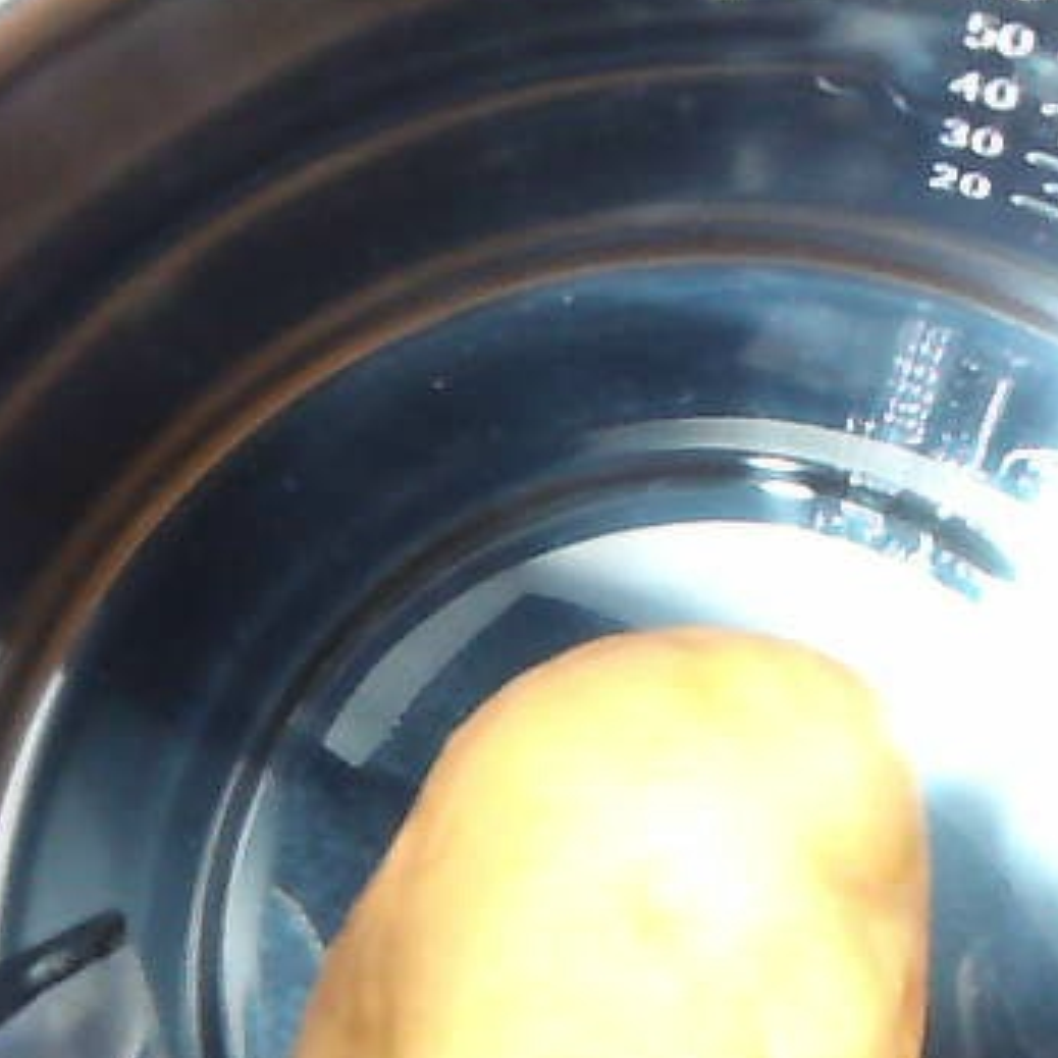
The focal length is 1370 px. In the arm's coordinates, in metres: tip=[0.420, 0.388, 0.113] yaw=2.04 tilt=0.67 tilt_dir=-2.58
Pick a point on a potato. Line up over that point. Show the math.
Potato: at (616, 1010)
Going straight down, the gripper lands at: (623, 950)
Offset right in the picture ≈ 0.001 m
Offset up in the picture ≈ -0.007 m
Picture right, in the arm's axes = (cos(yaw), sin(yaw)) = (cos(2.04), sin(2.04)) = (-0.452, 0.892)
Picture up, in the arm's axes = (-sin(yaw), cos(yaw)) = (-0.892, -0.452)
Move = offset right · picture right + offset up · picture up = 0.001 · (-0.452, 0.892) + (-0.007) · (-0.892, -0.452) = (0.006, 0.004) m
New position = tip + move = (0.420, 0.388) + (0.006, 0.004) = (0.426, 0.392) m
Length of the move = √(0.006² + 0.004²) = 0.007 m
Lined up before moving (within 0.02 m)? 0.007 < 0.02, so yes
